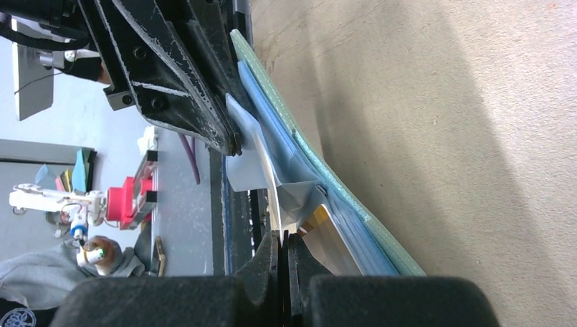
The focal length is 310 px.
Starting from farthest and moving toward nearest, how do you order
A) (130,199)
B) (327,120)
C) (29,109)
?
(29,109), (130,199), (327,120)

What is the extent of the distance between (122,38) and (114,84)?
0.033 m

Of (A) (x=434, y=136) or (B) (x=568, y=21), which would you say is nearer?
(B) (x=568, y=21)

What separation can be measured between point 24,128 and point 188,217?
287.7 centimetres

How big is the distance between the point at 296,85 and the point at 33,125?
10.323 feet

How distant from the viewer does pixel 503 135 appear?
133 mm

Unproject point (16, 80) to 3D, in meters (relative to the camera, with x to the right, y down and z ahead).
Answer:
(-0.941, -0.287, 1.070)

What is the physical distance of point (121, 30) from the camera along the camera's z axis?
0.536 ft

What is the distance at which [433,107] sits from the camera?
6.41 inches

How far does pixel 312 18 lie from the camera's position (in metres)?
0.268

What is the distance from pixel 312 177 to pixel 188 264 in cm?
43.3

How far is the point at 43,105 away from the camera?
124.0 cm

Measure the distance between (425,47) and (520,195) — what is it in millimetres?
91

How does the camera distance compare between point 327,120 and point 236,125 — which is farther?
point 327,120

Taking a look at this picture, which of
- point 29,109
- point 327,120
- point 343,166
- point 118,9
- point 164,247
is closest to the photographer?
point 118,9

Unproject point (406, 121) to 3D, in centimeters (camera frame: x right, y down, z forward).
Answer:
(6.7, -2.4, 17.6)

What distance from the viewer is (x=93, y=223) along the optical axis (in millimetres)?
1023

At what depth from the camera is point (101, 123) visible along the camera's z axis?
2785 millimetres

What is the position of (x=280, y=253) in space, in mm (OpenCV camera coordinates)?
(-3, 32, 110)

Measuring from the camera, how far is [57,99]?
2658 millimetres

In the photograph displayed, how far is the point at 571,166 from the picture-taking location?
0.113 metres

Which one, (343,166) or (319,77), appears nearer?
(343,166)

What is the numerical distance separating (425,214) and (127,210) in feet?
3.447
